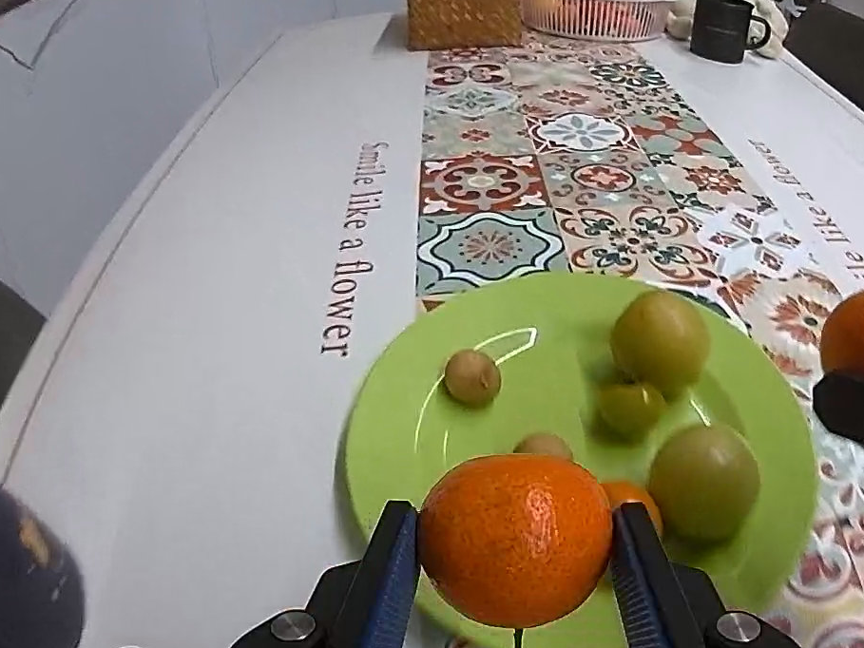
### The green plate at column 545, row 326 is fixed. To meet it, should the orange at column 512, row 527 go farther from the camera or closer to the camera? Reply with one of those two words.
farther

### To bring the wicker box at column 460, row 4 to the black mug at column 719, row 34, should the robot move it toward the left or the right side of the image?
right

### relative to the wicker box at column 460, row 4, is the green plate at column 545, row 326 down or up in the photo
down

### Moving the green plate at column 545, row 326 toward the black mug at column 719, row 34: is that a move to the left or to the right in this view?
right

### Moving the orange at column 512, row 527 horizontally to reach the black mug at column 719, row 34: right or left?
right

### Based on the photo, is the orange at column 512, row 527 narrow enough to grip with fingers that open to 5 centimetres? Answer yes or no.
Yes

